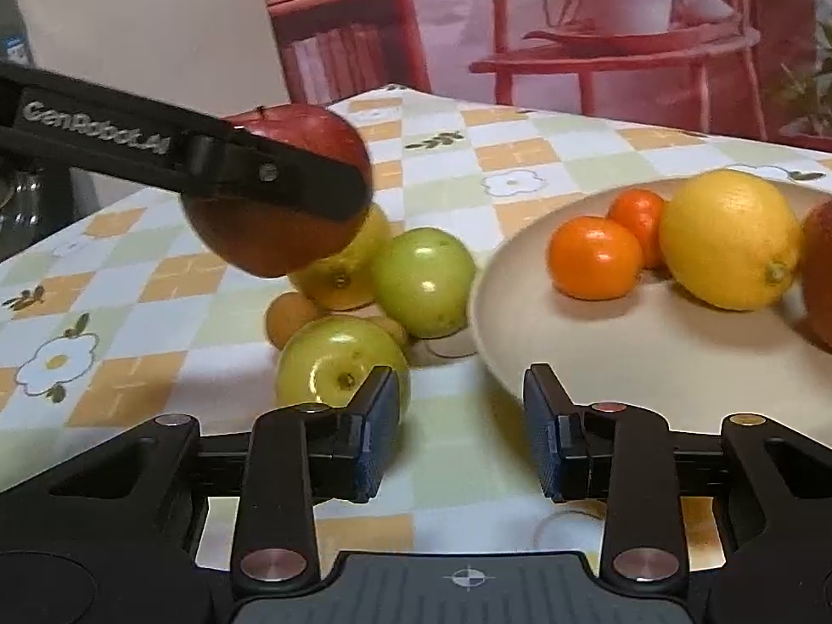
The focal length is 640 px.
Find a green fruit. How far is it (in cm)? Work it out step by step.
Pixel: (421, 272)
Opposite edges: (411, 334), (430, 227)
Size in pixels = sqrt((430 - 411)^2 + (334 - 227)^2) = 109 px
Actual size: about 4.6 cm
Depth = focal length * actual size / size in pixels = 640 * 4.6 / 109 = 27.0 cm
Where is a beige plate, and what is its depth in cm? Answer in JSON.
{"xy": [661, 351], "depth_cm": 23.2}
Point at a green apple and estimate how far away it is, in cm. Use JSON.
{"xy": [327, 359], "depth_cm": 20.8}
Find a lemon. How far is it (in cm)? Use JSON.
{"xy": [728, 229], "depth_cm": 21.9}
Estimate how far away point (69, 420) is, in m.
0.247
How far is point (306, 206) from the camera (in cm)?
18.4
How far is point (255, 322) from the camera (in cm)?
30.6
